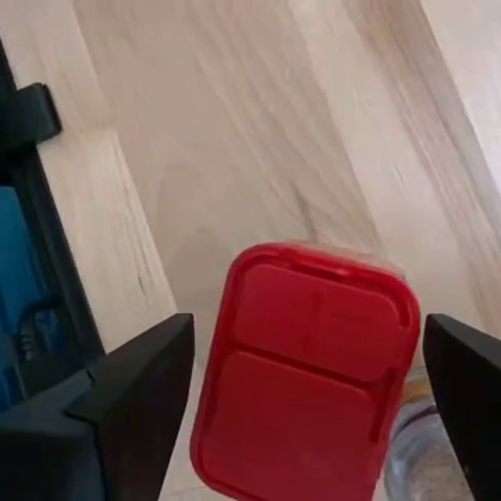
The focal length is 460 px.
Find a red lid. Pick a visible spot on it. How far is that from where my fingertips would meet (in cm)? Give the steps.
Where the fingertips would meet: pixel (311, 327), depth ≈ 10.9 cm
Red lid: pixel (305, 369), depth ≈ 10.8 cm
Forward = object depth − fingertip depth = 10.8 − 10.9 = -0.1 cm
Right of the fingertips ≈ -0.1 cm
Down from the fingertips ≈ 1.0 cm
Total distance = √(forward² + right² + down²) = √((-0.1)² + (-0.1)² + 1.0²) = 1.0 cm
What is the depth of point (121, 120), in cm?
21.1
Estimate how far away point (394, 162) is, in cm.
17.8
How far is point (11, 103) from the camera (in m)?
0.218
